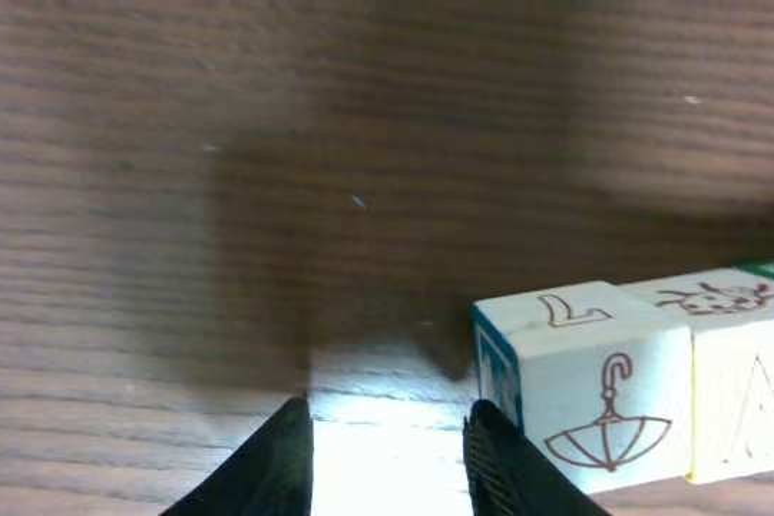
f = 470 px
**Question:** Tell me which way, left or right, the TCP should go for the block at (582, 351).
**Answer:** right

